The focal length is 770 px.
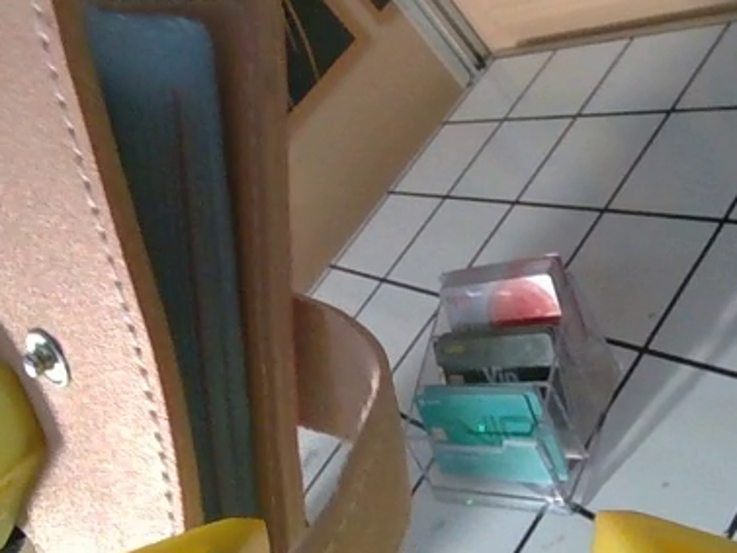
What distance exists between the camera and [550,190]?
0.613 metres

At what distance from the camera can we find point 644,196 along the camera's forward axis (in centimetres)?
53.1

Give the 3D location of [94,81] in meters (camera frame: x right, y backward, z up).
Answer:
(-0.028, -0.079, 0.020)

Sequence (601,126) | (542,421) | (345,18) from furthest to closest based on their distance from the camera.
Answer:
(345,18)
(601,126)
(542,421)

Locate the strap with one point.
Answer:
[352,458]

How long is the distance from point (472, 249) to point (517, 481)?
0.815 ft

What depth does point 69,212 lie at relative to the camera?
88mm

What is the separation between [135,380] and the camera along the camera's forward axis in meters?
0.093

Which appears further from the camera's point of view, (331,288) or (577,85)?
(331,288)

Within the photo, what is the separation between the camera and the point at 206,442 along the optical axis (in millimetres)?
100

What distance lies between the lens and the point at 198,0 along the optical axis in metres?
0.085

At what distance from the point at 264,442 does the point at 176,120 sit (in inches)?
1.68

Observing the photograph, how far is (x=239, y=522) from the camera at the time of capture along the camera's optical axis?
3.43 inches

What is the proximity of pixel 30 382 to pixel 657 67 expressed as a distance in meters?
0.611

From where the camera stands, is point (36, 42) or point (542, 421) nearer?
point (36, 42)

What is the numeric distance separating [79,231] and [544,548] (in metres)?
0.370

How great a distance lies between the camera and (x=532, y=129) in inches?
27.35

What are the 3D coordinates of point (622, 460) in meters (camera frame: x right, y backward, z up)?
(0.136, -0.405, -0.098)
